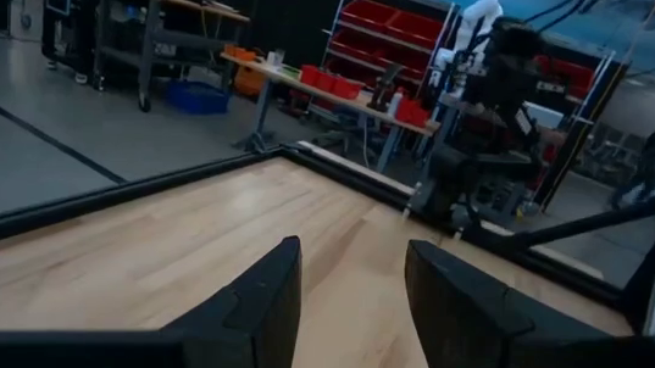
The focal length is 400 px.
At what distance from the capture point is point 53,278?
1.202 ft

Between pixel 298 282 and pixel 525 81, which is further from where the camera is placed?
pixel 525 81

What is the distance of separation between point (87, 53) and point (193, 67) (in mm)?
1127

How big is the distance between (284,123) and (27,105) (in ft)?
8.014

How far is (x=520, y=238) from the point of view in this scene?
0.748 metres

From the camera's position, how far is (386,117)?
9.527 ft

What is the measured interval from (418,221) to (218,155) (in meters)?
2.584

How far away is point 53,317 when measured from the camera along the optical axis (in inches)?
12.90

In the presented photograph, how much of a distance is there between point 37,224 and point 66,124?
111.73 inches

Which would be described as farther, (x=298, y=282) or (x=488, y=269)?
(x=488, y=269)

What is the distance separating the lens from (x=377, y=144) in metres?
3.967

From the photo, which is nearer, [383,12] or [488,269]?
[488,269]

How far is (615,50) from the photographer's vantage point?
418.5cm

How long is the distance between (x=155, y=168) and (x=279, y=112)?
2614 mm

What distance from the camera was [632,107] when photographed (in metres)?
4.101

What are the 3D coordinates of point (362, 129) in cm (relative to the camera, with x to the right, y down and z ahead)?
(35.1, -54.1, 396.2)

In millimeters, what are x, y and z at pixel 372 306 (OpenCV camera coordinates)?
(55, 151, 485)

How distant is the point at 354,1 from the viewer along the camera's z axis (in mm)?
4065

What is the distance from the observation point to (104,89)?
3.730 m

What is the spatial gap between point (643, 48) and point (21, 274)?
5426 millimetres

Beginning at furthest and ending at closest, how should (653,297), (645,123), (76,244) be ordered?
(645,123) → (653,297) → (76,244)

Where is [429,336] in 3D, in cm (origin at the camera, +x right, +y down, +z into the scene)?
(2.3, 3.4, 8.7)

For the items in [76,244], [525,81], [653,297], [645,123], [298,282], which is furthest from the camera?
[645,123]
